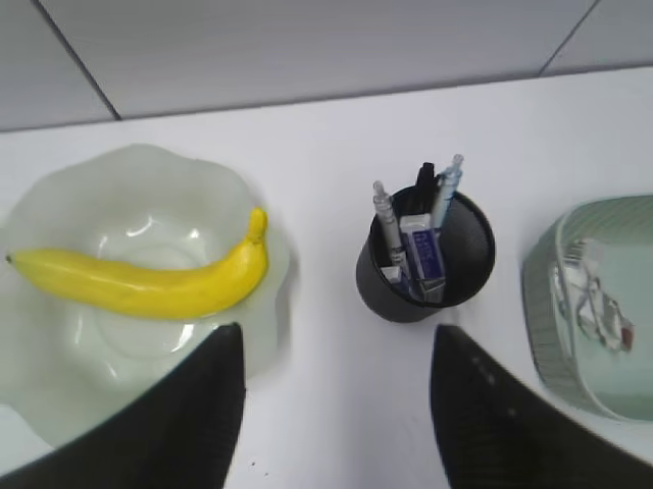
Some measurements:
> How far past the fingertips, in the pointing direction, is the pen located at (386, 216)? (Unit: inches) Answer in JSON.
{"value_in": 8.3}
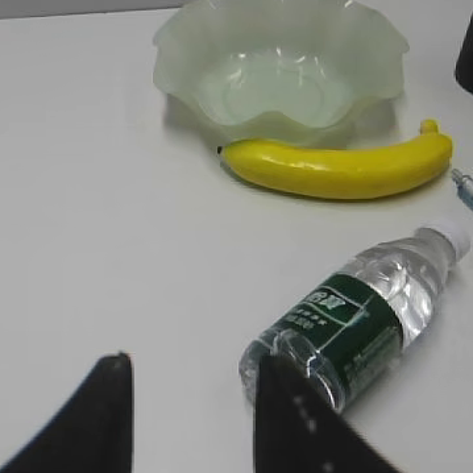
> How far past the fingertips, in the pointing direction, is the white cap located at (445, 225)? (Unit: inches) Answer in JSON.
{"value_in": 11.7}
